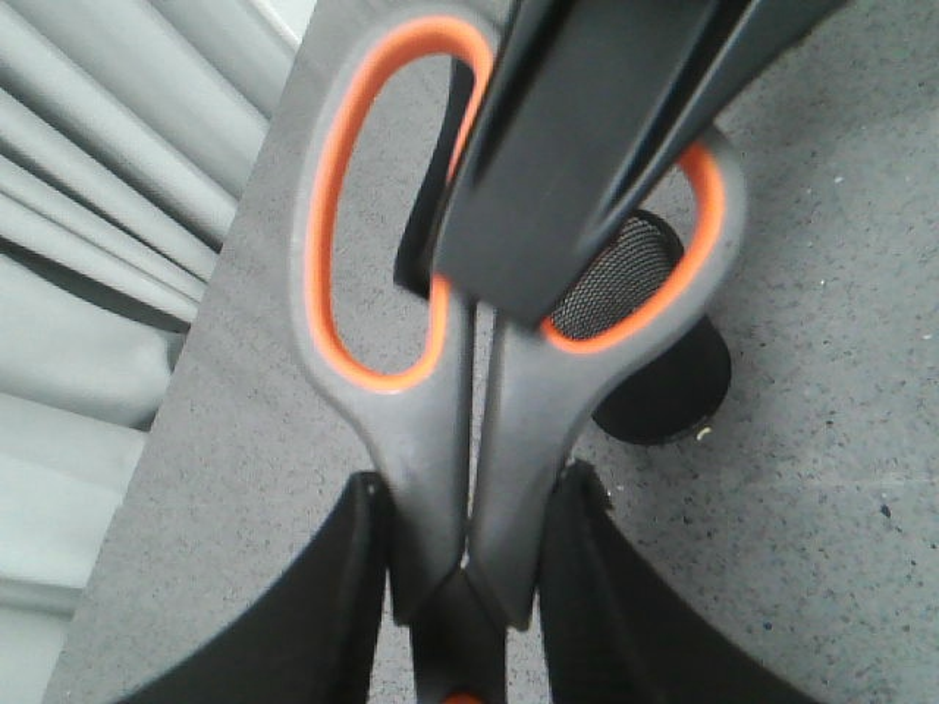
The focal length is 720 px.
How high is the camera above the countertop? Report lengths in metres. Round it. 0.35
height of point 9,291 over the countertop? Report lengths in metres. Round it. 0.14
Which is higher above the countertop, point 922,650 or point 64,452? point 64,452
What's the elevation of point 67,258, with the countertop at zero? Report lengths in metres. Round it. 0.12
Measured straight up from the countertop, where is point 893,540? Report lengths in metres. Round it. 0.00
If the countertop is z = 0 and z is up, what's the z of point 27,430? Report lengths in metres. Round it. 0.09
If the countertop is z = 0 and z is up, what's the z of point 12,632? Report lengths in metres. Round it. 0.03
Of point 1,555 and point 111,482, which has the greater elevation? point 1,555
